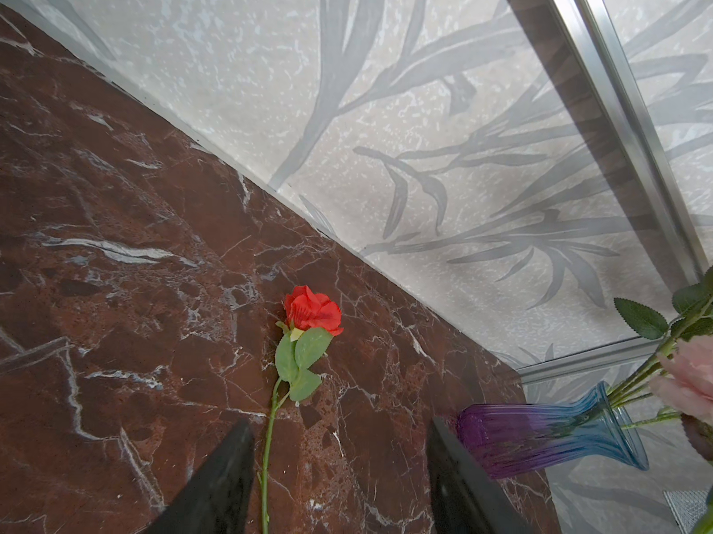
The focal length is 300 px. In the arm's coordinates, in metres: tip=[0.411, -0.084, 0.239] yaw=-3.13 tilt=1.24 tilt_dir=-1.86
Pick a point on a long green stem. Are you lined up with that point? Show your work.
Long green stem: pixel (276, 405)
Spot straight below the gripper: (140, 485)
Error right in the image ≈ 0.103 m
Error up in the image ≈ 0.069 m
Image right, in the arm's axes = (cos(yaw), sin(yaw)) = (cos(-3.13), sin(-3.13)) = (-1.000, -0.012)
Image up, in the arm's axes = (-sin(yaw), cos(yaw)) = (0.012, -1.000)
Move = error right × image right + error up × image up = 0.103 × (-1.000, -0.012) + 0.069 × (0.012, -1.000) = (-0.102, -0.070) m
Goal = tip + move = (0.411, -0.084) + (-0.102, -0.070) = (0.309, -0.154) m
Distance to move = √((-0.102)² + (-0.070)²) = 0.124 m
Lined up (within 0.02 m)? 0.124 ≥ 0.02, so no
